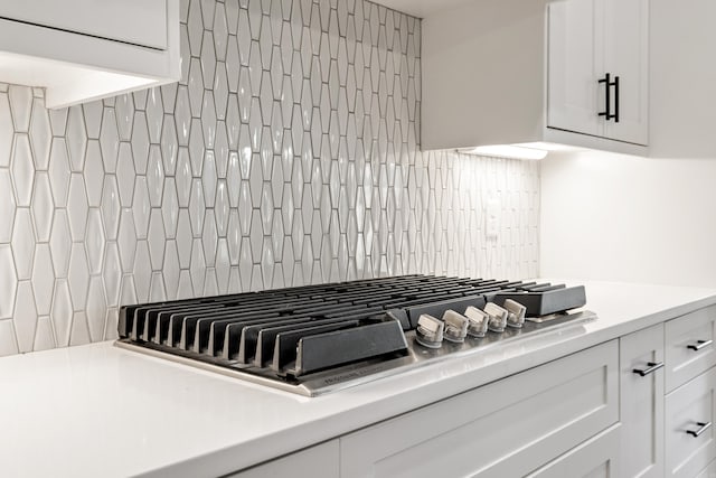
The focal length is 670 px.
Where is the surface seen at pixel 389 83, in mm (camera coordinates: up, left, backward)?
(484, -99, -2082)

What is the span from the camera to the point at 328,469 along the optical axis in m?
0.88

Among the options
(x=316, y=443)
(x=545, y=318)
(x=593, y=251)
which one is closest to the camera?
(x=316, y=443)

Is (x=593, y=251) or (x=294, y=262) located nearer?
(x=294, y=262)

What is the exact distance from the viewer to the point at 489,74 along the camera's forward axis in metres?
2.01

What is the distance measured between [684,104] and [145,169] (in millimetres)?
1888

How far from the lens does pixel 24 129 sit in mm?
1254

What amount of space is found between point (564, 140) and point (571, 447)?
3.12 ft

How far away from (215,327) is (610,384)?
95 cm

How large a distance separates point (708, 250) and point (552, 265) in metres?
0.59

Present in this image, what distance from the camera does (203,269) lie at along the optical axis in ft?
5.13

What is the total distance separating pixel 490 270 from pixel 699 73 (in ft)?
3.27

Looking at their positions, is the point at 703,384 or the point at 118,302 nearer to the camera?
the point at 118,302

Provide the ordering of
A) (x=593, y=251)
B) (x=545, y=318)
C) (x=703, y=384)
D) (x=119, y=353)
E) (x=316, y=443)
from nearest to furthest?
(x=316, y=443)
(x=119, y=353)
(x=545, y=318)
(x=703, y=384)
(x=593, y=251)

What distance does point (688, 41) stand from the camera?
2.36 m

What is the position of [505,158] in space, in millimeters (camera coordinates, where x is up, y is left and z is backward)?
(304, -556, -2525)

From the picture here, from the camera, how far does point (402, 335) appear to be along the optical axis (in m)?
1.12

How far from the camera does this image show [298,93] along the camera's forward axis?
1781mm

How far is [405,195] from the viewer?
2.12m

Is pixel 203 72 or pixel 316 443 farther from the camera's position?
pixel 203 72

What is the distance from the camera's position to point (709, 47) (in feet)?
7.57

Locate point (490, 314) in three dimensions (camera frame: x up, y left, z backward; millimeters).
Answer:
(-152, -269, -1355)

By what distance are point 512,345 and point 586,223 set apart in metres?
1.48
